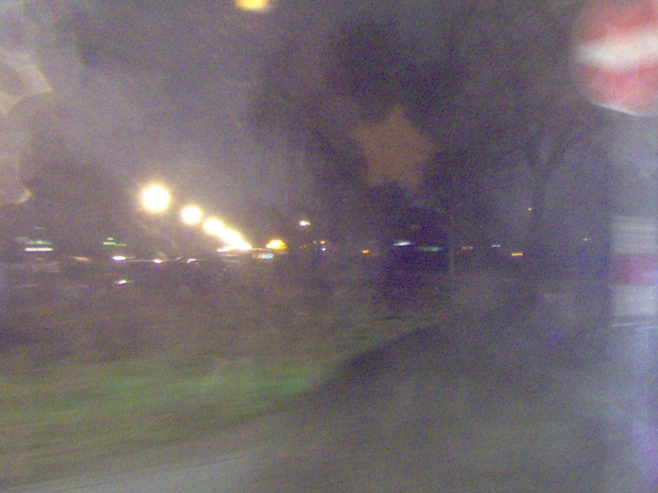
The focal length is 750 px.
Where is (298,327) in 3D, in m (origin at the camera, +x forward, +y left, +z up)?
(13.39, 0.50, -1.36)

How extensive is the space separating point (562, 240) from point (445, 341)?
68118 mm

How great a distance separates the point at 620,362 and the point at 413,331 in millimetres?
4152

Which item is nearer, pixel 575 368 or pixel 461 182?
pixel 575 368

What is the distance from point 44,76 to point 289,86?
17.9 m

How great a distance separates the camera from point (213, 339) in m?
11.9

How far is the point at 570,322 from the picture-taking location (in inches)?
573

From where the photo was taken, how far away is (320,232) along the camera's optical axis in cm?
3401

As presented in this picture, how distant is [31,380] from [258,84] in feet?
74.0

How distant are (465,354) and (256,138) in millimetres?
21881

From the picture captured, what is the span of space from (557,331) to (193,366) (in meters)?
6.89

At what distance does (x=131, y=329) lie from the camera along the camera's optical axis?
1302cm

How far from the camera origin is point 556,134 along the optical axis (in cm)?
2993

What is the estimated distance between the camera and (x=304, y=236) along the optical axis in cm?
3045

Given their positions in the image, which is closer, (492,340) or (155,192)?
(492,340)

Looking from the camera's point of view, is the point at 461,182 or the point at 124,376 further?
the point at 461,182

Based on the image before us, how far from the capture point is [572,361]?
9.67m

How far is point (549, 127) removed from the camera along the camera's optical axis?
93.0 ft

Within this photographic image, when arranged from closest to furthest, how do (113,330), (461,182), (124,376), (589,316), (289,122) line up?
(124,376)
(113,330)
(589,316)
(461,182)
(289,122)

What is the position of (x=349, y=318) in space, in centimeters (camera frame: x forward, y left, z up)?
(1459, -42, -134)

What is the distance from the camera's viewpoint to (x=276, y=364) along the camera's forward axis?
9344 mm

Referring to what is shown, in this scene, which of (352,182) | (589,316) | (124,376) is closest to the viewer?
(124,376)

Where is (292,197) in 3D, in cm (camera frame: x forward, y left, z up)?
(2820, 125, 174)
